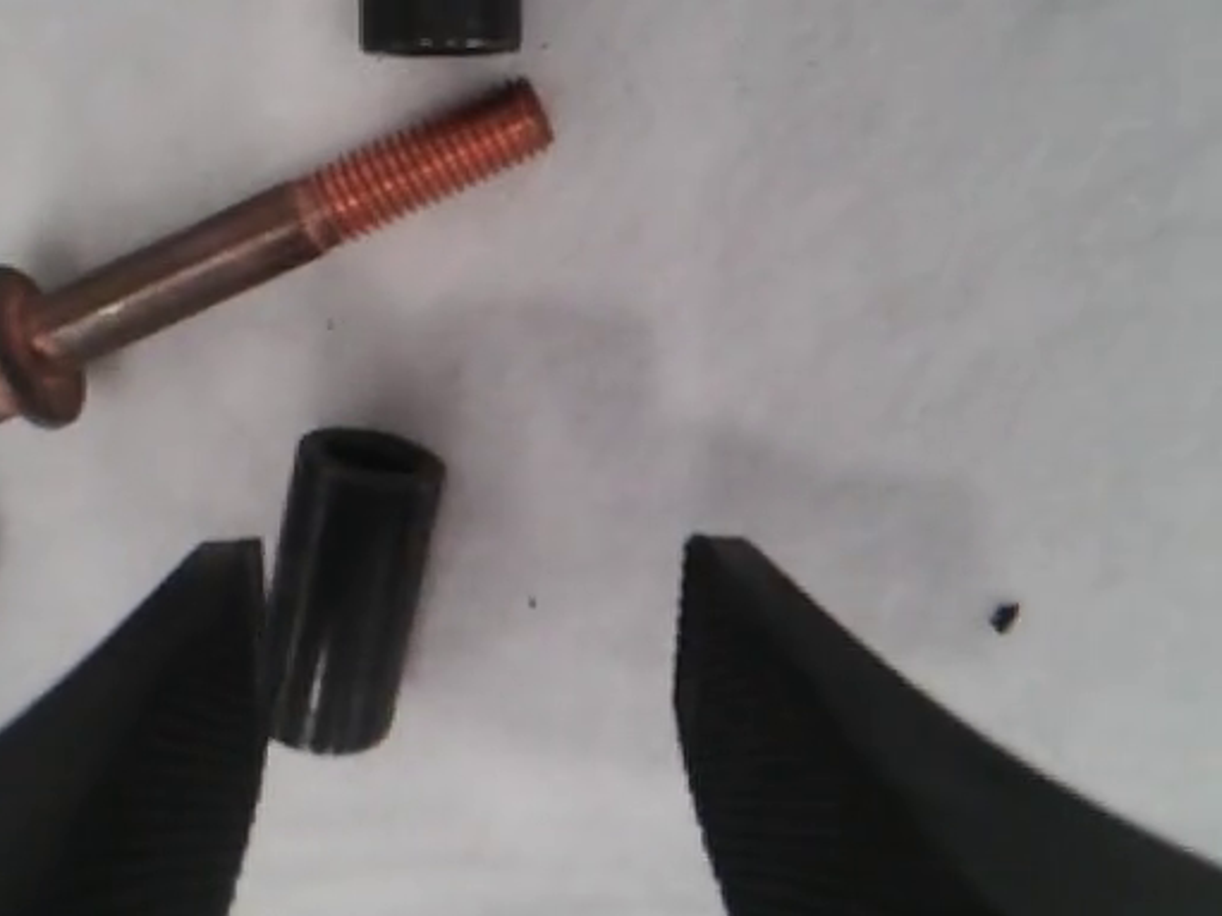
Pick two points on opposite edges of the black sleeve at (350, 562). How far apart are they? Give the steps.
True span ≈ 3.7 cm
Edges: (313, 752), (377, 431)
Apparent span = sqrt((377 - 313)^2 + (752 - 431)^2) = 327 px
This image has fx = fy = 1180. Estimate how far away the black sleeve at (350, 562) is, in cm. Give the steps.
Distance = focal length * true span / apparent span = 1180 * 3.7 / 327 = 13.4 cm
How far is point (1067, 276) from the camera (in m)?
0.129
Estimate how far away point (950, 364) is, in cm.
13.3
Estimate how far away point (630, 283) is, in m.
0.135
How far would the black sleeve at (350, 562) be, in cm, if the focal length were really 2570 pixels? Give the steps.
Distance = focal length * true span / apparent span = 2570 * 3.7 / 327 = 29.1 cm
